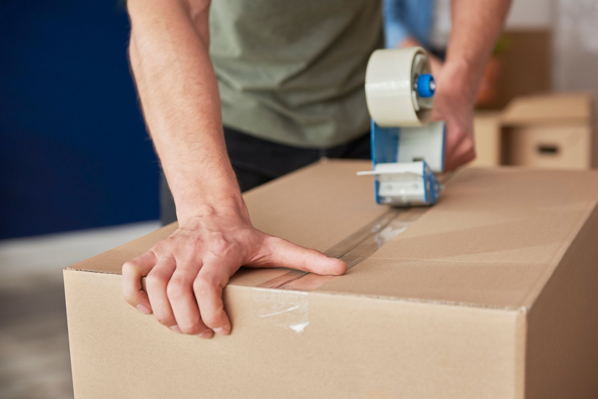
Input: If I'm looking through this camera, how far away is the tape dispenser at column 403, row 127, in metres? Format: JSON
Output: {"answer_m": 1.293}
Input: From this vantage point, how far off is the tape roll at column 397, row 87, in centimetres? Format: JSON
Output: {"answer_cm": 116.4}
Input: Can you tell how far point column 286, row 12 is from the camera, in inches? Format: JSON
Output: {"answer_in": 58.7}
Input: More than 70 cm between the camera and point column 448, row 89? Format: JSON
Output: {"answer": true}
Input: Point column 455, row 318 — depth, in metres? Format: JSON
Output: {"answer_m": 0.864}
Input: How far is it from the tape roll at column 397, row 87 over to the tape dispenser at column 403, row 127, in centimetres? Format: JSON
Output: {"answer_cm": 13.7}
